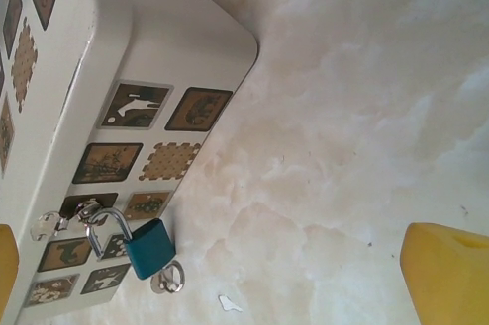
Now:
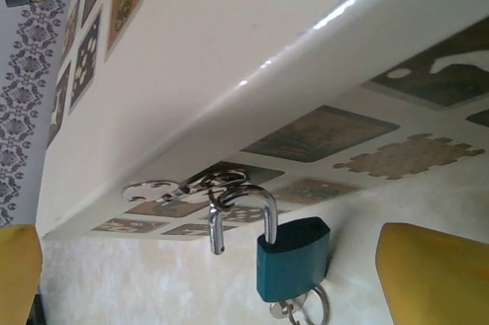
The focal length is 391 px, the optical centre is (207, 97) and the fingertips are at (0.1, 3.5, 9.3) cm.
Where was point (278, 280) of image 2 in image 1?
[142, 259]
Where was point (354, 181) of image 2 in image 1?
[161, 187]
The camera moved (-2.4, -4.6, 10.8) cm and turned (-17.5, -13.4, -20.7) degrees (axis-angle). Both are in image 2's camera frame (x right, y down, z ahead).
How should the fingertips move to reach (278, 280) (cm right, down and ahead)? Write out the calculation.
Match in image 1: (142, 259)
Lens distortion: small
Without the rotation = (142, 259) rotated by (17.5, 13.4, 20.7) degrees = (206, 117)
Shift in y = 117 - 280 = -163 px
Pixels from centre = 117 - 97 = 20 px
Depth = (focal length * move down - pixels from centre * move ahead) / shift = (391 * (-4.6) - 20 * 10.8) / (-163) = (-1798.6 - 216) / (-163) = -2014.6 / (-163) = 12.4 cm
Right of the camera = (x - centre x) * depth / focal length = (278 - 207) * 12.4 / 391 = 2.3 cm
Down from the camera = (y - centre y) * depth / focal length = (280 - 97) * 12.4 / 391 = 5.8 cm
From the fingertips = (right, down, depth) - fingertips = (2.3, 5.8, 12.4) - (0.1, 3.5, 9.3) = (2.2, 2.3, 3.1) cm
Between the fingers? no
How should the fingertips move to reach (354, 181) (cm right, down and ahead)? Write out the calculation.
Match in image 1: (161, 187)
Lens distortion: small
Without the rotation = (161, 187) rotated by (17.5, 13.4, 20.7) degrees = (245, 63)
Shift in y = 63 - 181 = -118 px
Pixels from centre = 63 - 97 = -34 px
Depth = (focal length * move down - pixels from centre * move ahead) / shift = (391 * (-4.6) - (-34) * 10.8) / (-118) = (-1798.6 - (-367.2)) / (-118) = -1431.4 / (-118) = 12.1 cm
Right of the camera = (x - centre x) * depth / focal length = (354 - 207) * 12.1 / 391 = 4.5 cm
Down from the camera = (y - centre y) * depth / focal length = (181 - 97) * 12.1 / 391 = 2.6 cm
From the fingertips = (right, down, depth) - fingertips = (4.5, 2.6, 12.1) - (0.1, 3.5, 9.3) = (4.4, -0.9, 2.8) cm
Between the fingers? no
